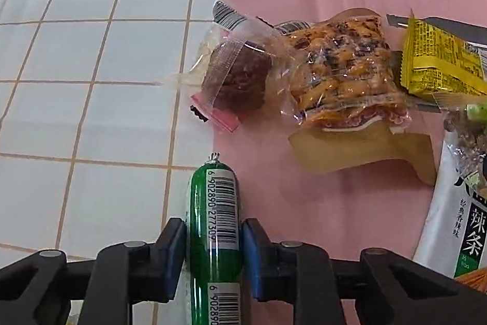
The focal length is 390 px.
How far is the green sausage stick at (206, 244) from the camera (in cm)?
14.0
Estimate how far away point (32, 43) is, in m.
0.222
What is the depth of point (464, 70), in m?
0.198
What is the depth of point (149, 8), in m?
0.234
